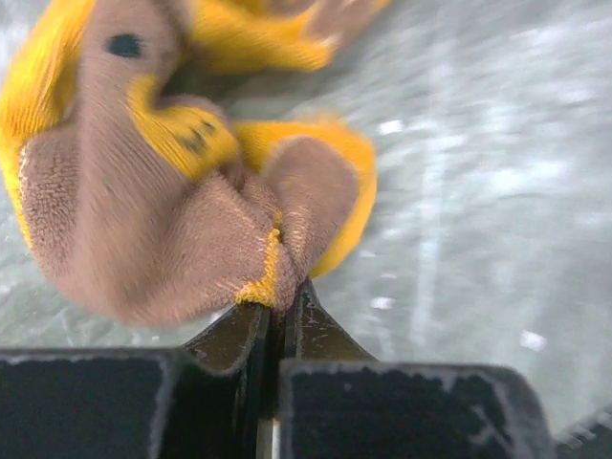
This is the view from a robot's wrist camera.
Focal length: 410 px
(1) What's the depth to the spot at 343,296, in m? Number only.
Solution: 0.221
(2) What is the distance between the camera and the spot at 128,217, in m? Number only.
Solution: 0.111
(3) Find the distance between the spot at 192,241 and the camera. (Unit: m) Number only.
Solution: 0.119
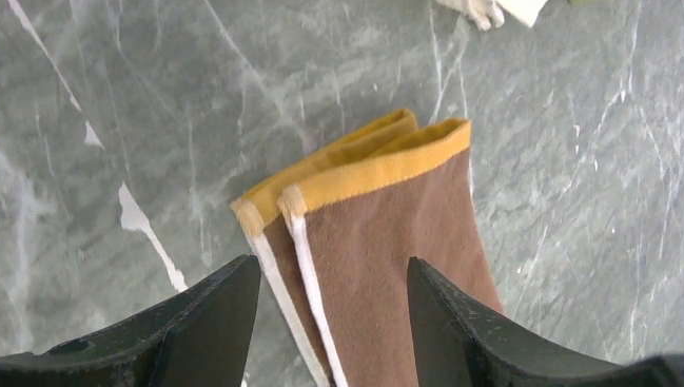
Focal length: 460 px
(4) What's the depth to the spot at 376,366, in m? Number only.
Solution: 0.254
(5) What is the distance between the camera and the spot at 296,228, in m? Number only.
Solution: 0.206
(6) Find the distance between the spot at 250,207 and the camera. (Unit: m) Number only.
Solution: 0.215
